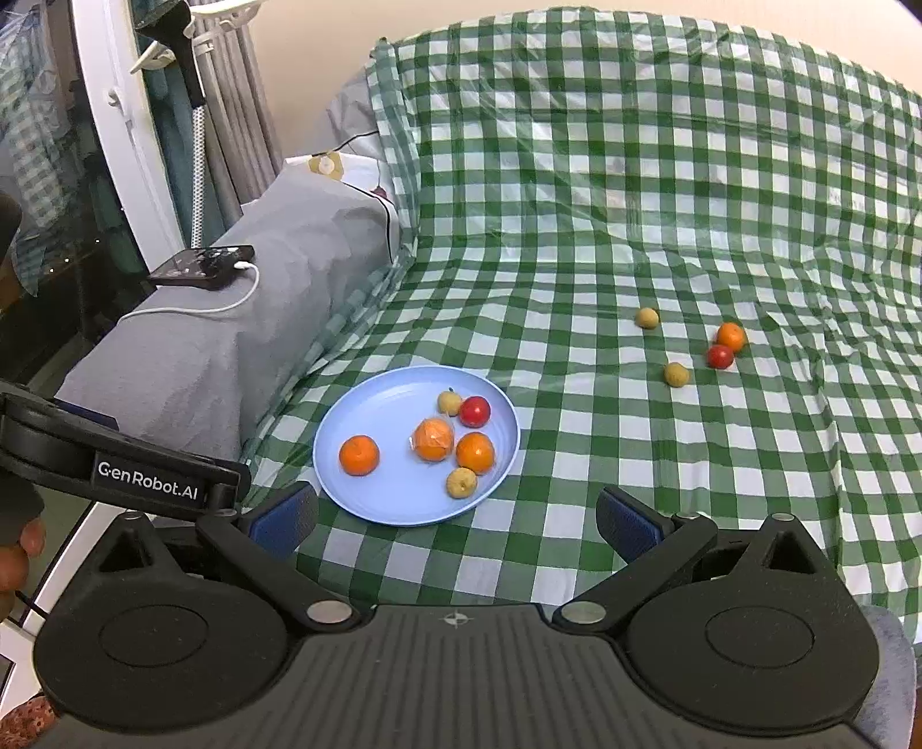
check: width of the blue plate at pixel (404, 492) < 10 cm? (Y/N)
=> N
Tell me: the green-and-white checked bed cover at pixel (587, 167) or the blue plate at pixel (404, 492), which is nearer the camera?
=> the blue plate
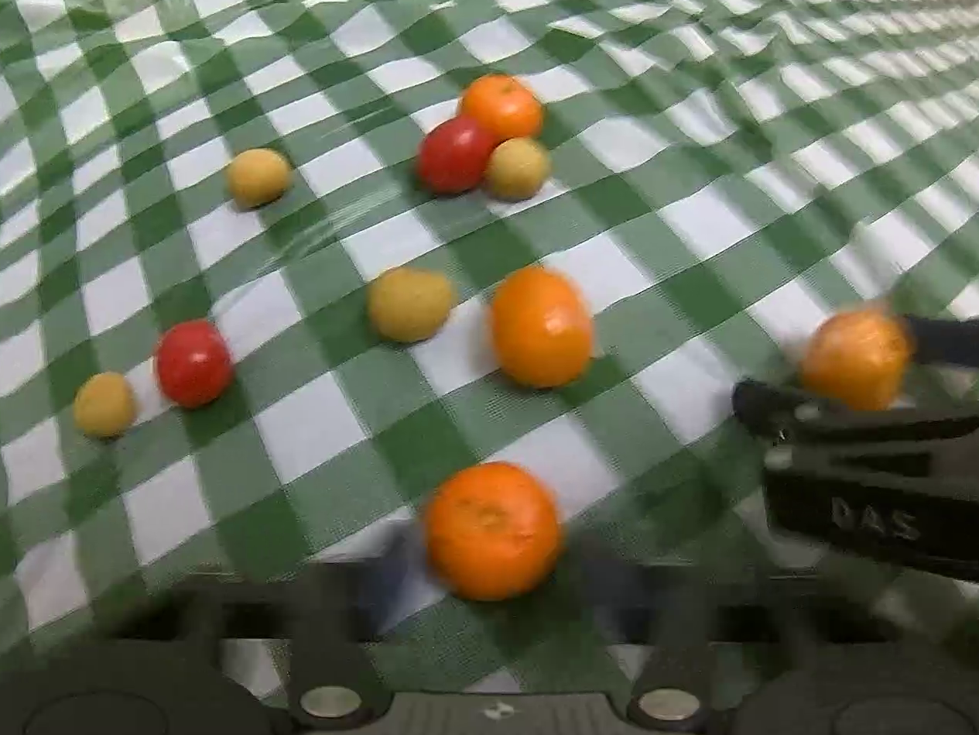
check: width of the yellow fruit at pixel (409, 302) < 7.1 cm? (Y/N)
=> Y
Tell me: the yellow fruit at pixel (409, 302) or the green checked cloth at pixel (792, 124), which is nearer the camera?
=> the yellow fruit
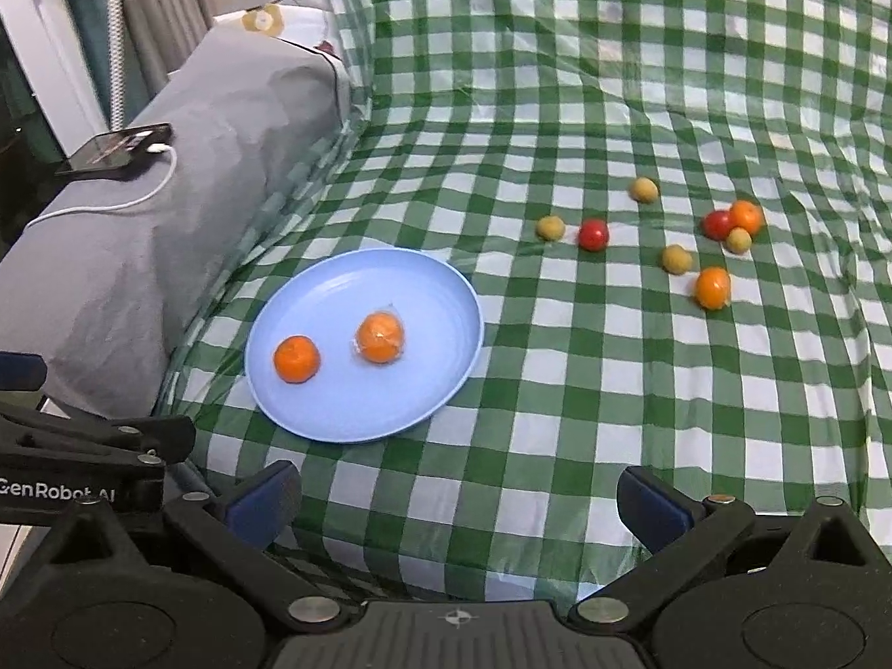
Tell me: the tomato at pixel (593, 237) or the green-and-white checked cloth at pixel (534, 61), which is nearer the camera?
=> the tomato
